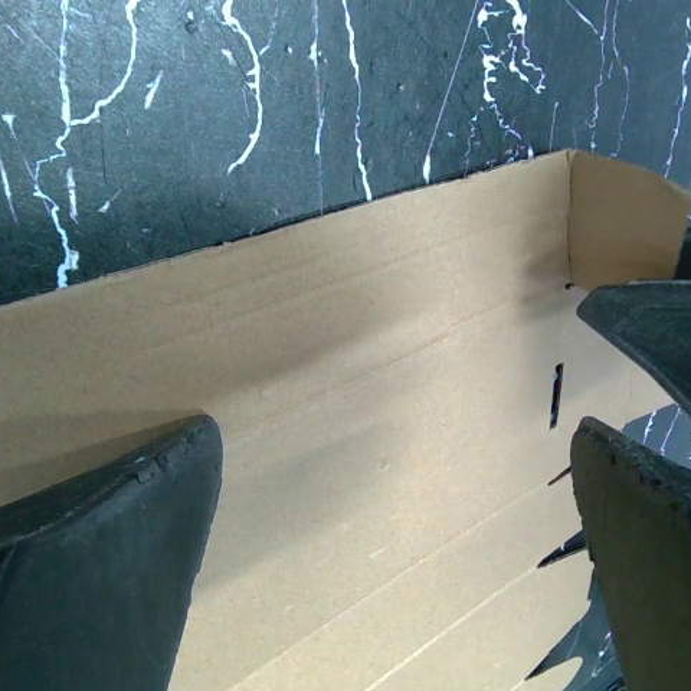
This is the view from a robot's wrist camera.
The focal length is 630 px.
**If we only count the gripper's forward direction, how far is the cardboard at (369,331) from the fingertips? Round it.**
3 cm.

